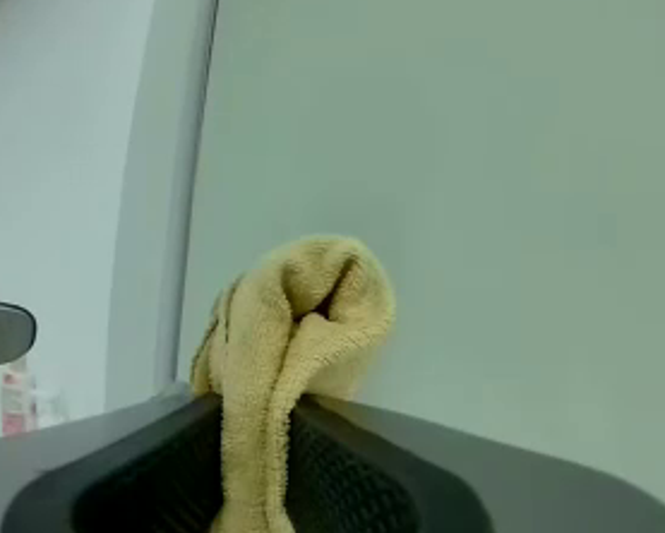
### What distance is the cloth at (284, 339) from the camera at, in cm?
10.5 centimeters

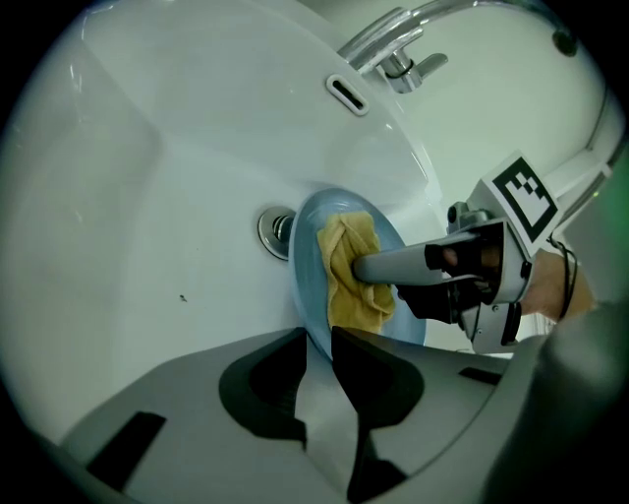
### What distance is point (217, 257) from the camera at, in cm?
9.5 centimeters

